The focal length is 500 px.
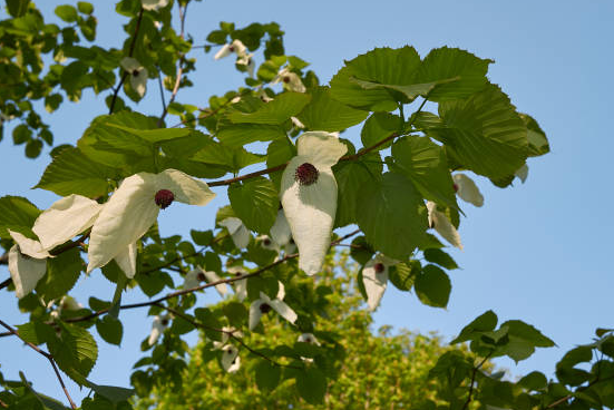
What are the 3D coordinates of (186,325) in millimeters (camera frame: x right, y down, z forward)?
(-515, 517, 2123)

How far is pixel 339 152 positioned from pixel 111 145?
1.09 feet

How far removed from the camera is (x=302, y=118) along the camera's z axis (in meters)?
0.74

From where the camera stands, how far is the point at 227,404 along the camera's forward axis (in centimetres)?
759

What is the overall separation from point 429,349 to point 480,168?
886cm

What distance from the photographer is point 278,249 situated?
2.16 m

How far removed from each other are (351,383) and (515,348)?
657 centimetres

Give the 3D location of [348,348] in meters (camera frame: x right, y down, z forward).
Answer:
(0.69, 2.39, 8.30)

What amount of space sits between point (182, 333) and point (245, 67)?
173 cm

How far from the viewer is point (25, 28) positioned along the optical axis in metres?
2.96

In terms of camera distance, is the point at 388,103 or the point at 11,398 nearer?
the point at 388,103

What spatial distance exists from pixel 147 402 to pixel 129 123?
8905 millimetres

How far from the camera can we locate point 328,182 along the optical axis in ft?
2.24

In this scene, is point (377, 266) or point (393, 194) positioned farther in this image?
point (377, 266)

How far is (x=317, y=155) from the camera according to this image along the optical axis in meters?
0.69

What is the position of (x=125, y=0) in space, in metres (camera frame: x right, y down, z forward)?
(-0.94, -1.06, 2.58)

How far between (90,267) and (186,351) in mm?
2442

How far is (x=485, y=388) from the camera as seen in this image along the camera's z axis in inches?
57.2

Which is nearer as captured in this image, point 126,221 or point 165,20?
point 126,221

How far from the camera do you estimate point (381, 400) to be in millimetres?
7880

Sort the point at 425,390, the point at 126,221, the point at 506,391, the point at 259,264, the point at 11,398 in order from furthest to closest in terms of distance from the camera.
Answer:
1. the point at 425,390
2. the point at 259,264
3. the point at 506,391
4. the point at 11,398
5. the point at 126,221

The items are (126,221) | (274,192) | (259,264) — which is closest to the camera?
(126,221)

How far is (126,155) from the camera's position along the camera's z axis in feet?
2.47
